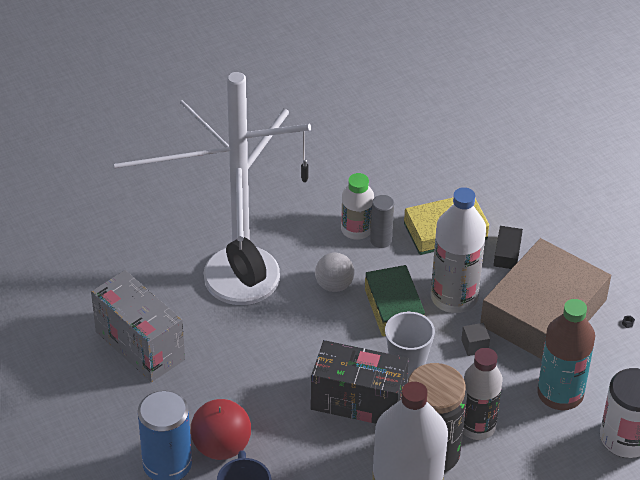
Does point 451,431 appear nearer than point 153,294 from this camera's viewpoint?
Yes

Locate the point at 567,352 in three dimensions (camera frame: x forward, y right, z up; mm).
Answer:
(2410, 330, -150)

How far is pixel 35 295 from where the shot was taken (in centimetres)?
263.2

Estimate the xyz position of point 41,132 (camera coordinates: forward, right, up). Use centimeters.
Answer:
(286.8, -44.2, 17.1)

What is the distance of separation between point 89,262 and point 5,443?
0.344m

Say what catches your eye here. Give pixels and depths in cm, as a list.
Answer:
- sponge (391, 294): 259.2 cm
- block (475, 338): 254.6 cm

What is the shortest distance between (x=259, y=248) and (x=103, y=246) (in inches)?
9.23

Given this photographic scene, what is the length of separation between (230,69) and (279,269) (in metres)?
0.463

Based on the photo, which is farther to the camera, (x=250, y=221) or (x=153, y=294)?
(x=250, y=221)

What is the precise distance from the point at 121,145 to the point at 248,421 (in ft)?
2.054

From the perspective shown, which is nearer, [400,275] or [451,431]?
[451,431]

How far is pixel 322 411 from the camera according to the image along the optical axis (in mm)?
2490

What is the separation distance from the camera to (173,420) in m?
2.326

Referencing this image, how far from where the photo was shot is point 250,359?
255.4cm

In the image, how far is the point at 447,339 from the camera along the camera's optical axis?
258.4 cm

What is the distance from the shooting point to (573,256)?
2621 mm

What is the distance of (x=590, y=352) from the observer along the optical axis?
2.428 metres

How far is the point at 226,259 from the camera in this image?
104.97 inches
